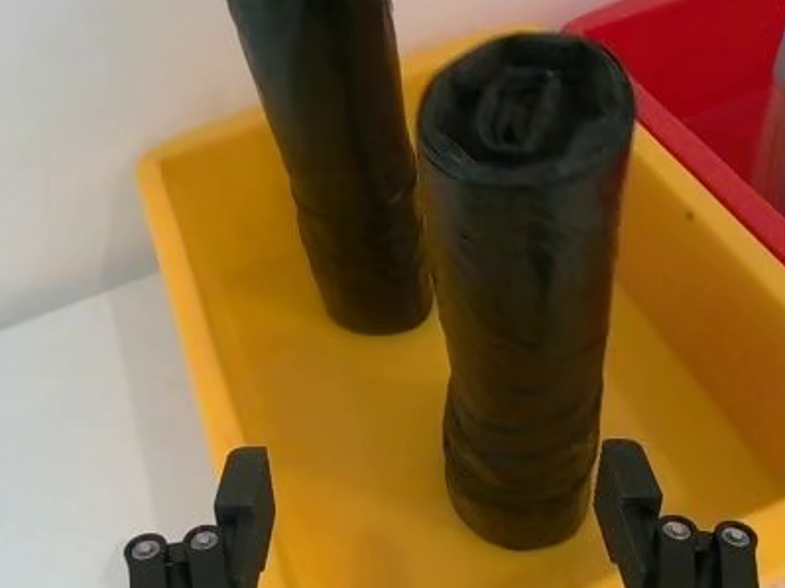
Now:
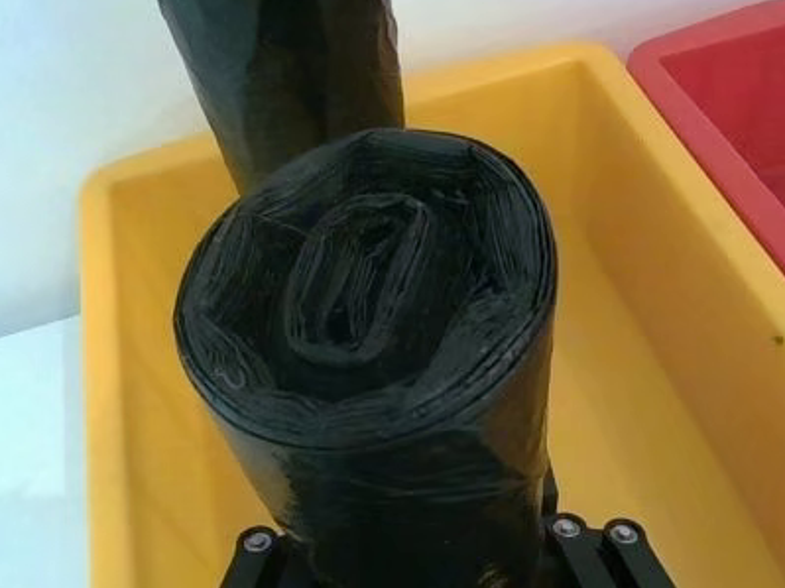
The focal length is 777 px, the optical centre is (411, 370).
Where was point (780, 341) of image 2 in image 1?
[690, 216]
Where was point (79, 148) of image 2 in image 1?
[124, 137]
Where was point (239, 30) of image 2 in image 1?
[290, 11]
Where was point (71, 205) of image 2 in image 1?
[116, 187]
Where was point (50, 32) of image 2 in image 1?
[105, 40]
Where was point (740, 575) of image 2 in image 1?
[685, 413]
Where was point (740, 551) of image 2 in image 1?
[683, 397]
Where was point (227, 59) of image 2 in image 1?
[279, 34]
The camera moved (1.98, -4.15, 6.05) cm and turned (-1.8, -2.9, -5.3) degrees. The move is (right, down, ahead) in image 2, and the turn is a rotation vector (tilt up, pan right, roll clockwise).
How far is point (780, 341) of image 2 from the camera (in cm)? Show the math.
Match in image 1: (690, 216)
Lens distortion: small
Corrected for the turn = (690, 216) rotated by (1.8, 2.9, 5.3) degrees = (752, 216)
Parallax in y = 216 - 341 = -125 px
Pixels from centre = 216 - 370 = -154 px
Depth = (focal length * move down - pixels from centre * move ahead) / parallax = (777 * (-4.15) - (-154) * 6.05) / (-125) = (-3224.55 - (-931.7)) / (-125) = -2292.85 / (-125) = 18.3 cm
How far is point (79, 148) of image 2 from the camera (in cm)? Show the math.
Match in image 1: (124, 137)
Lens distortion: small
Corrected for the turn = (124, 137) rotated by (1.8, 2.9, 5.3) degrees = (189, 91)
Parallax in x = 189 - 79 = 110 px
Pixels from centre = 189 - 411 = -222 px
Depth = (focal length * move right - pixels from centre * move ahead) / parallax = (777 * 1.98 - (-222) * 6.05) / 110 = (1538.46 - (-1343.1)) / 110 = 2881.56 / 110 = 26.2 cm
